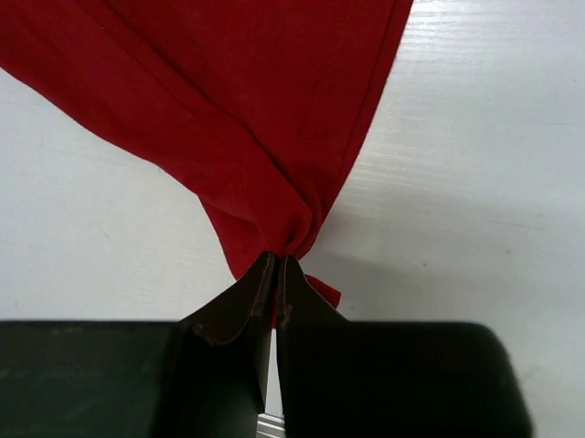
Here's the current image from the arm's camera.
Q: distance point (436, 284) and point (361, 88)
Report lengths in centimetres. Digits only.
A: 11.1
Q: Point (111, 225) is how far from the camera (centimetres)? Digits only.
A: 24.2
Q: camera to point (487, 180) distance pls
Report lengths in centimetres. Digits only.
A: 17.4
